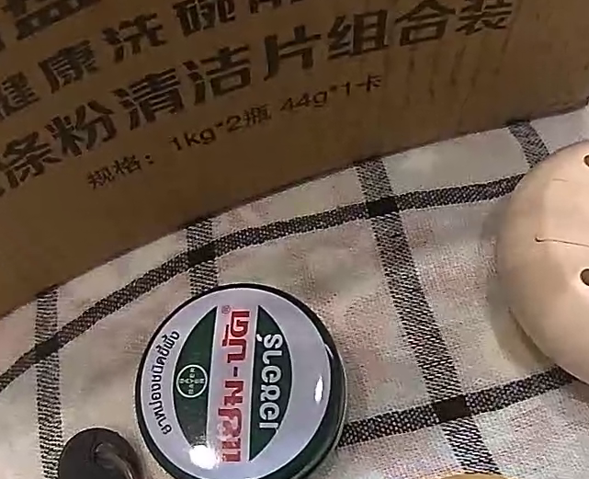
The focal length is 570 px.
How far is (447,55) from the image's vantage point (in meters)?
0.130

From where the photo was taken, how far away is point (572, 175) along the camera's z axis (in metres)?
0.120

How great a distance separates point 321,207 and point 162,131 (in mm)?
54

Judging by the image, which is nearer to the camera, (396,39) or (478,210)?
(396,39)

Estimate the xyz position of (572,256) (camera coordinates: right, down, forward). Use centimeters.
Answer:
(5.8, 0.2, 10.9)

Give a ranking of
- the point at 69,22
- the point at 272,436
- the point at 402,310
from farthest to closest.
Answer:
the point at 402,310 → the point at 272,436 → the point at 69,22

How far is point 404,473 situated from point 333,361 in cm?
3.2

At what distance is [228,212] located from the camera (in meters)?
0.163

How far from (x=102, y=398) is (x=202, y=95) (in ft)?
0.261

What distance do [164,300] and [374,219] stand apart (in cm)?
6.1

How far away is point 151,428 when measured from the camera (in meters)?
0.117

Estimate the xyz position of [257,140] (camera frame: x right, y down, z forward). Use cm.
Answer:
(-1.0, -2.5, 13.9)

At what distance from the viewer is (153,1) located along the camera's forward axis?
0.094m

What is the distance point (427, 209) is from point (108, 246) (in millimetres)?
89

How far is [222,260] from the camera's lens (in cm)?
15.6

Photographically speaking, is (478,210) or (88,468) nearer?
(88,468)

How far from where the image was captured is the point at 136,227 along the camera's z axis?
15.1 centimetres

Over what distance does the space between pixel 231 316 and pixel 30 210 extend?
0.057 m

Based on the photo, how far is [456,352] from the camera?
134 mm

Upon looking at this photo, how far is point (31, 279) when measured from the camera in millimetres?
150

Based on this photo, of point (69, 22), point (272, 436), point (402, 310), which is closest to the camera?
point (69, 22)

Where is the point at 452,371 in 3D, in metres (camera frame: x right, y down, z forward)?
(0.038, 0.032, 0.131)

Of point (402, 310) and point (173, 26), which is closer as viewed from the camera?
point (173, 26)
